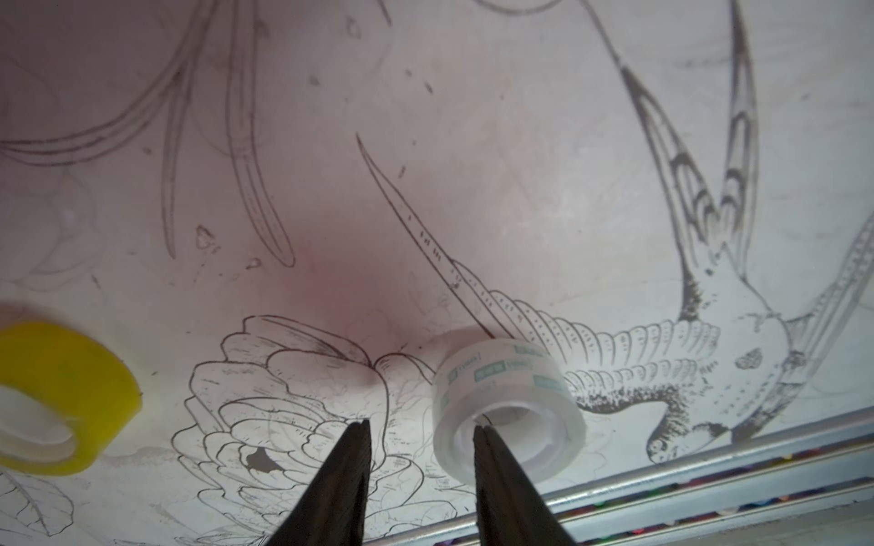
shift to point the gripper at the tape roll at pixel (68, 389) (metres; positive means right and up): -0.11, 0.02
depth reading for the tape roll at pixel (68, 389) (metres): 0.09
